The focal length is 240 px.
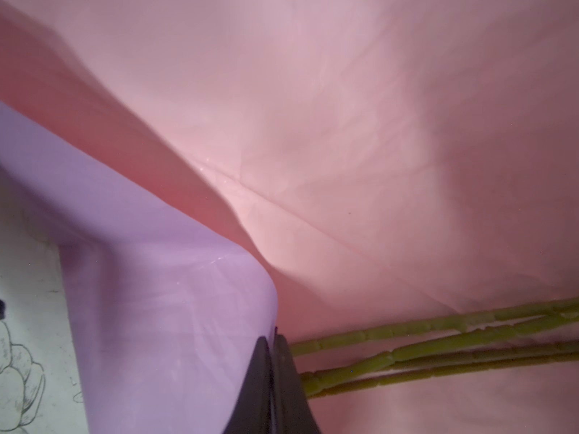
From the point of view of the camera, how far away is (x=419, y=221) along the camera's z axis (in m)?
0.11

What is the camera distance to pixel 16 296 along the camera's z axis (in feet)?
0.39

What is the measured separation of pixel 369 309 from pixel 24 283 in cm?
17.6

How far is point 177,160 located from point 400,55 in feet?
0.33

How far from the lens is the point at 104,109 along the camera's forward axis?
101 mm

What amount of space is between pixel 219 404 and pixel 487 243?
14.7cm

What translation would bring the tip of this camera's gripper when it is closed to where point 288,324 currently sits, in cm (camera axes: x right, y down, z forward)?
(0.9, 0.0, 2.4)

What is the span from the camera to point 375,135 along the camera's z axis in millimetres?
104

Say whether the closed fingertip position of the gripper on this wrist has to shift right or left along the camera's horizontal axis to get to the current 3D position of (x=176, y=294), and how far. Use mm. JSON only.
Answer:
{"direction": "left", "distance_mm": 47}

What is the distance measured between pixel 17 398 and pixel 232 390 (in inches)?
5.00

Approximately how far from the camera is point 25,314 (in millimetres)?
120

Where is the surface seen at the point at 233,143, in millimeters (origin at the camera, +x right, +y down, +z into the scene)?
(-25, -30, 104)

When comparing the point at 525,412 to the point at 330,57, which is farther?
the point at 525,412

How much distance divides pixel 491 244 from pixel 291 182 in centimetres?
8.9

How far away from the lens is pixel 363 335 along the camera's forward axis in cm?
12.0

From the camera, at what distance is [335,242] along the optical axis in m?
0.11

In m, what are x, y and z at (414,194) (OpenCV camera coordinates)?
(0.052, -0.009, 0.108)

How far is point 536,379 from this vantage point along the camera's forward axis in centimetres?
12.4

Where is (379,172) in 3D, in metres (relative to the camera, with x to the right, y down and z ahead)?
(0.037, -0.018, 0.106)

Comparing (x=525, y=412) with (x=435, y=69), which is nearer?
(x=435, y=69)

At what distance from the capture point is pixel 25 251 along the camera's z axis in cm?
11.4

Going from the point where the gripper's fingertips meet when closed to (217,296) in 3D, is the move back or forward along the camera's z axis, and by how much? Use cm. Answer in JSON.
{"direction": "forward", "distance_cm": 2.2}

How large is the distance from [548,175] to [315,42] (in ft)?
0.35

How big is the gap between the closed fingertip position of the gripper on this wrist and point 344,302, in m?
0.04
